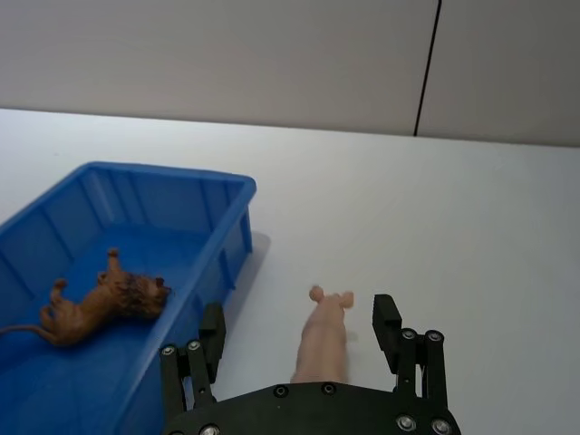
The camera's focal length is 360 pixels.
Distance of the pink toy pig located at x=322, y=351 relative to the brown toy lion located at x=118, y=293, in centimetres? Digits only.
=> 16.1
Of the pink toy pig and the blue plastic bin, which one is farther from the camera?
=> blue plastic bin
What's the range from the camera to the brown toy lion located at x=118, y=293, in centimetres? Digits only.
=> 26.8
